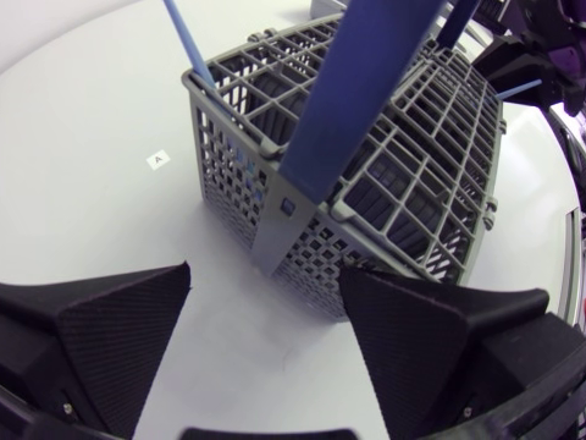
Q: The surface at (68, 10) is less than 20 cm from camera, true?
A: No
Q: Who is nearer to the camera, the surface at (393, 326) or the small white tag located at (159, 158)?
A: The surface at (393, 326) is closer to the camera.
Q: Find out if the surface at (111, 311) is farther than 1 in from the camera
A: Yes
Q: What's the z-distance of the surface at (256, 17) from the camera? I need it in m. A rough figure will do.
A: Depth: 0.35 m.
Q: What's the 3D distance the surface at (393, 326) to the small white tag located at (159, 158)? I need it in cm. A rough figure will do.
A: I'd say 22 cm.
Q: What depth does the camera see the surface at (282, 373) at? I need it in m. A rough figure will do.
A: I'd say 0.17 m.
